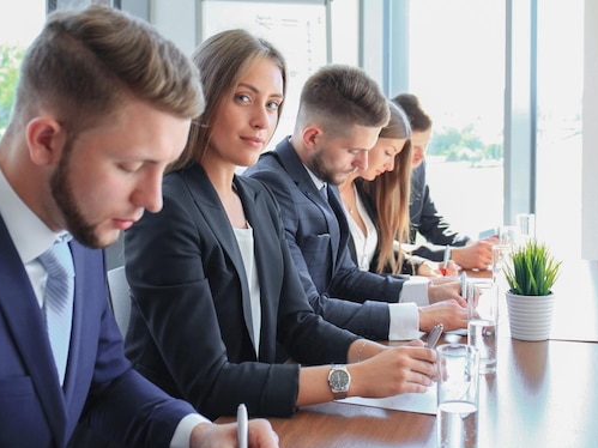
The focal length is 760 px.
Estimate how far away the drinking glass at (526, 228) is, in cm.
262.7
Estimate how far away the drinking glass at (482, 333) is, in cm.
165.4
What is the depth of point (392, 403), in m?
1.38
